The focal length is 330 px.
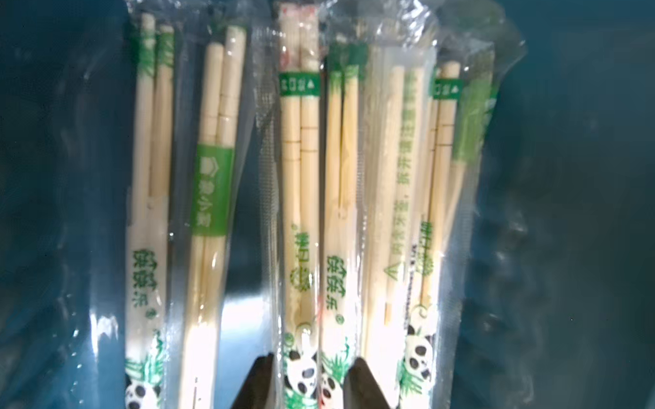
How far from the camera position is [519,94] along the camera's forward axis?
11.3 centimetres

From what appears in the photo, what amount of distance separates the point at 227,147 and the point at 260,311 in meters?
0.057

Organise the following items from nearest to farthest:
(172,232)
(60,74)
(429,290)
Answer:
(60,74) → (172,232) → (429,290)

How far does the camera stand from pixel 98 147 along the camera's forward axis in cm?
9.0

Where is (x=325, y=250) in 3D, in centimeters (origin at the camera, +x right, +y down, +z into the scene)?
(-0.1, 1.3, 10.1)

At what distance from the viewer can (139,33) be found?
0.084m

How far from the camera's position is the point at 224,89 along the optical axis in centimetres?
9.1

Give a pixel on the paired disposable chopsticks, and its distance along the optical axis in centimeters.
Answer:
[305, 212], 9.7 centimeters

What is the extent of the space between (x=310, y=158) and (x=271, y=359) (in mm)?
54

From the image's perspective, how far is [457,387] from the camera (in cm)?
14.4

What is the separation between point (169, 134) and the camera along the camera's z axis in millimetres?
91

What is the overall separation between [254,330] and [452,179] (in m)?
0.090

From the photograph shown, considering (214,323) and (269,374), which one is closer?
(269,374)

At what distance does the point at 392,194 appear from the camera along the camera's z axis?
4.04 inches

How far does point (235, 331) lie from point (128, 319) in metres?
0.035

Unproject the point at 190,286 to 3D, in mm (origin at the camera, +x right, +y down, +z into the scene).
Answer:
(-44, 24, 103)

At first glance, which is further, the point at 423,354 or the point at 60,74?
the point at 423,354

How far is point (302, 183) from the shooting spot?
0.095 m
